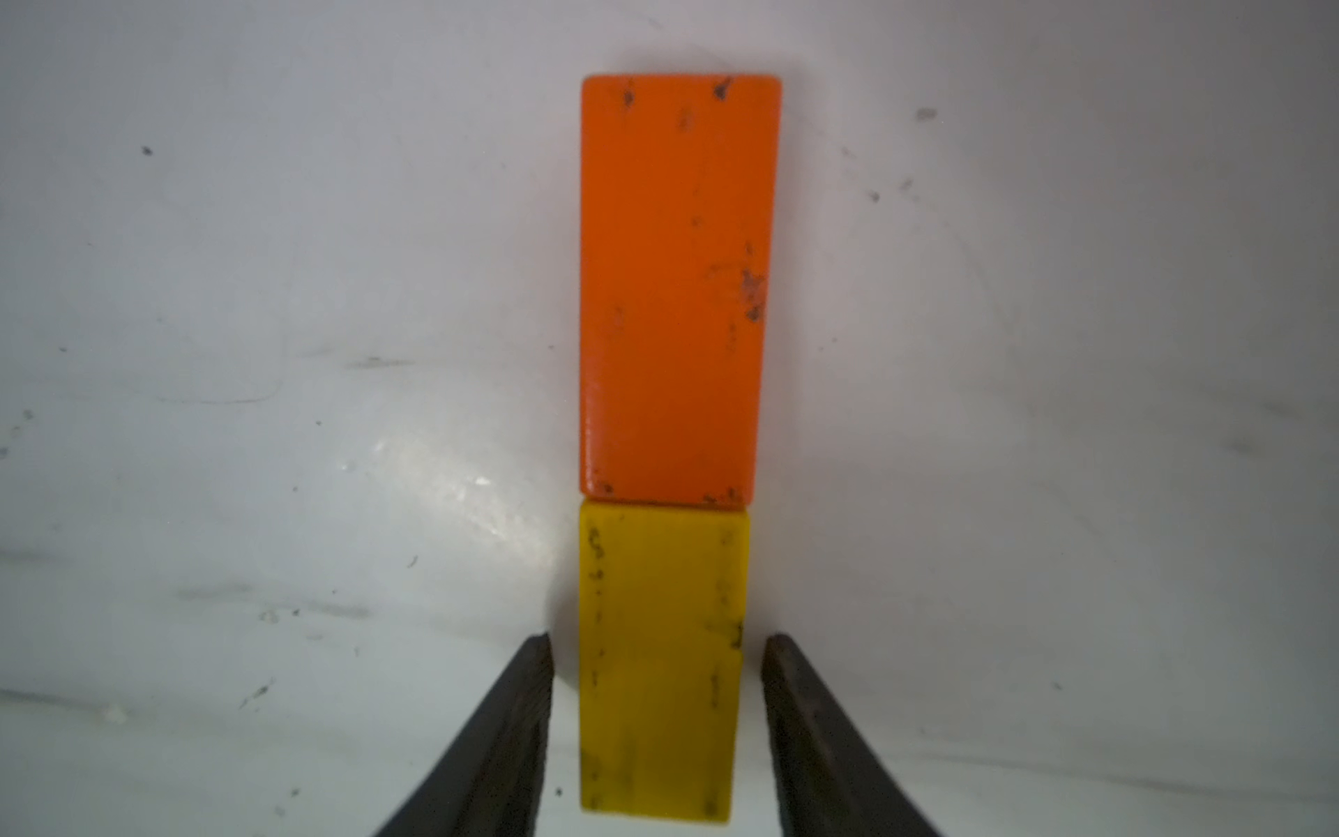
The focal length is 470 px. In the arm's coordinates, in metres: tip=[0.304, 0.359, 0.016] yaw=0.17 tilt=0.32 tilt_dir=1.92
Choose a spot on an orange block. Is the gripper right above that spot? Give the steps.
Orange block: pixel (676, 134)
Spot straight below the gripper: (656, 668)
Offset right in the image ≈ 0.003 m
Offset up in the image ≈ 0.090 m
Image right, in the arm's axes = (cos(yaw), sin(yaw)) = (cos(0.17), sin(0.17)) = (0.986, 0.169)
Image up, in the arm's axes = (-sin(yaw), cos(yaw)) = (-0.169, 0.986)
Move = offset right · image right + offset up · image up = 0.003 · (0.986, 0.169) + 0.090 · (-0.169, 0.986) = (-0.012, 0.089) m
Target = tip + move = (0.304, 0.359) + (-0.012, 0.089) = (0.292, 0.448) m
Length of the move = √((-0.012)² + 0.089²) = 0.090 m
Lined up (within 0.02 m)? 0.090 ≥ 0.02, so no
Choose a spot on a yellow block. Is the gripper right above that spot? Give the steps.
Yellow block: pixel (662, 559)
Spot straight below the gripper: (656, 668)
Offset right in the image ≈ 0.001 m
Offset up in the image ≈ 0.029 m
Image right, in the arm's axes = (cos(yaw), sin(yaw)) = (cos(0.17), sin(0.17)) = (0.986, 0.169)
Image up, in the arm's axes = (-sin(yaw), cos(yaw)) = (-0.169, 0.986)
Move = offset right · image right + offset up · image up = 0.001 · (0.986, 0.169) + 0.029 · (-0.169, 0.986) = (-0.004, 0.029) m
Target = tip + move = (0.304, 0.359) + (-0.004, 0.029) = (0.300, 0.388) m
Length of the move = √((-0.004)² + 0.029²) = 0.029 m
Lined up (within 0.02 m)? 0.029 ≥ 0.02, so no
